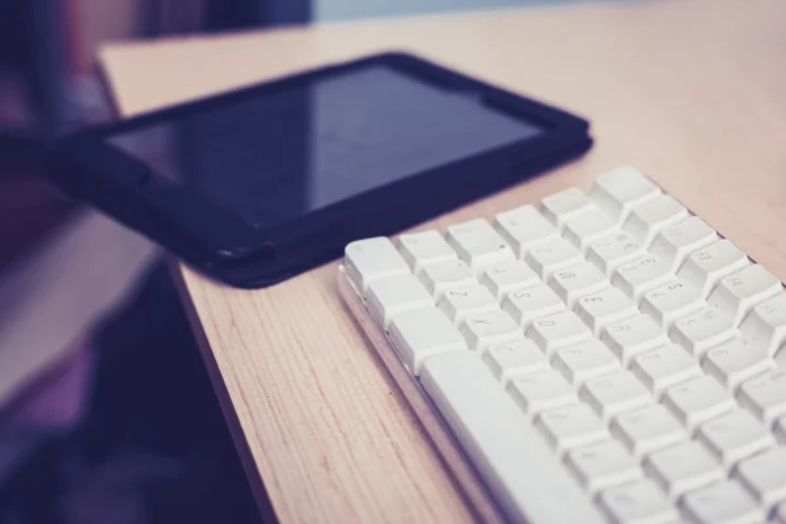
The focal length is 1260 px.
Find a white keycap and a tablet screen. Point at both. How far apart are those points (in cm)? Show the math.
White keycap: pixel (735, 436), depth ≈ 32.0 cm
Tablet screen: pixel (320, 140), depth ≈ 45.9 cm
Gap in the image plane ≈ 14.4 cm
Depth gap = 45.9 - 32.0 = 13.9 cm
Total distance = sqrt(gap in the image plane^2 + depth gap^2) = sqrt(14.4^2 + 13.9^2) = 20.0 cm
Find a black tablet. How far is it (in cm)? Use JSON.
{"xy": [312, 164], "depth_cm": 44.2}
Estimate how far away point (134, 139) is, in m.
0.447
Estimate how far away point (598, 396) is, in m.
0.330
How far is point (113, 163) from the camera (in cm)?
42.4
